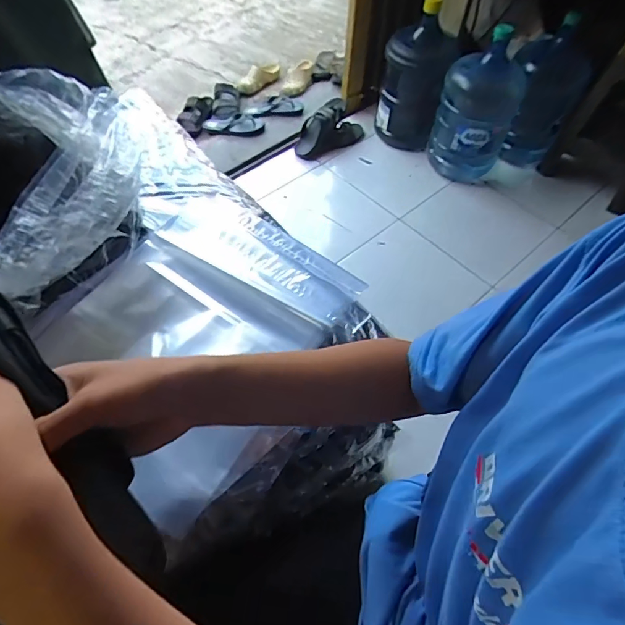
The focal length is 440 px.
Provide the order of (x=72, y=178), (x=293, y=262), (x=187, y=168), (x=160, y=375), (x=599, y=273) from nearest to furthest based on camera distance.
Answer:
(x=599, y=273)
(x=160, y=375)
(x=72, y=178)
(x=293, y=262)
(x=187, y=168)

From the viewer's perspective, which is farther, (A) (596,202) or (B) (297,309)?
(A) (596,202)

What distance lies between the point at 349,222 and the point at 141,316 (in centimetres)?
109.3

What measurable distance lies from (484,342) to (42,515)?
289mm

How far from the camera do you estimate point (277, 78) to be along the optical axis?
205.4 centimetres

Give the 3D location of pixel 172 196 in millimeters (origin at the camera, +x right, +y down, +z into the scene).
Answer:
(-242, -201, 765)

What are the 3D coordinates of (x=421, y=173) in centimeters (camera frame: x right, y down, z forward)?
(41.3, -52.5, 167.9)

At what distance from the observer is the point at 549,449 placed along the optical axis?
8.72 inches

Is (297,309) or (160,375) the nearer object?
(160,375)

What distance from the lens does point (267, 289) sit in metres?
0.618

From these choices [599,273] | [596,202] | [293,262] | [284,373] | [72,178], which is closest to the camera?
[599,273]

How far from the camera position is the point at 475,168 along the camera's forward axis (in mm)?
1599

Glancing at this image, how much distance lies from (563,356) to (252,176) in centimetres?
164.7

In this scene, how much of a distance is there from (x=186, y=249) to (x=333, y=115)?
1.310m

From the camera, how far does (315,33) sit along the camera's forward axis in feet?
8.058

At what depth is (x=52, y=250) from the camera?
0.523m

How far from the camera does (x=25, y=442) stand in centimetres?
20.5

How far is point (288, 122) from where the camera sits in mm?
1871

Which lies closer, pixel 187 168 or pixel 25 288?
pixel 25 288

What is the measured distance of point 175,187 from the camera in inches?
30.65

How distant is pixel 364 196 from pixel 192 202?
3.334ft

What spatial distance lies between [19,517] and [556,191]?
184.5 cm

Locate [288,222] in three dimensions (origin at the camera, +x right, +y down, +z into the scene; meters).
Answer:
(-0.085, -0.312, 1.537)
